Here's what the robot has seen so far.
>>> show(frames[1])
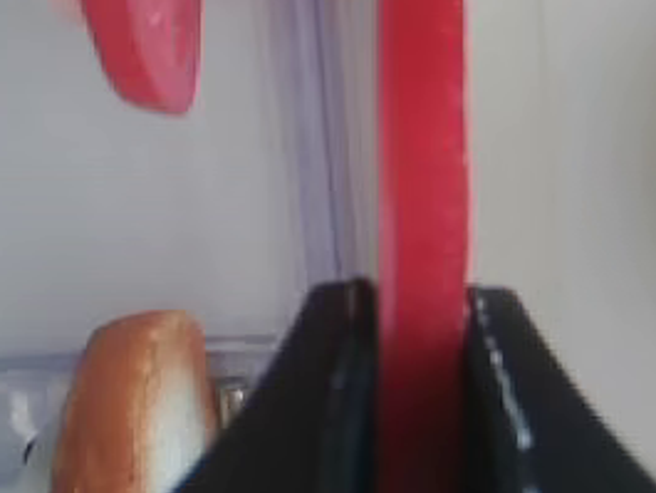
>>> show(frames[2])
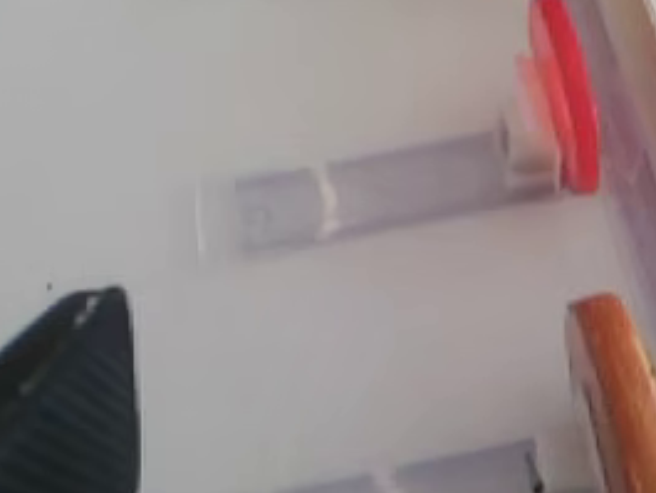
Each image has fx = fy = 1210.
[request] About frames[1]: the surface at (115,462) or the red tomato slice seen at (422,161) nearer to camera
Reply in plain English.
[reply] The red tomato slice seen at (422,161), it seems.
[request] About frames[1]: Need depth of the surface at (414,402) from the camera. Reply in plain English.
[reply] Its depth is about 4.1in.
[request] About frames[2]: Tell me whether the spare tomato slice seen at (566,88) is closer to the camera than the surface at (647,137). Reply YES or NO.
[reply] YES.
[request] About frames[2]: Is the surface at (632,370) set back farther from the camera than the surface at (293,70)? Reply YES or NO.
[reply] NO.
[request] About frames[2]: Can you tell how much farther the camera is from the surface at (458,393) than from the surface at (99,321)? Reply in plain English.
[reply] Around 13.8in, I think.
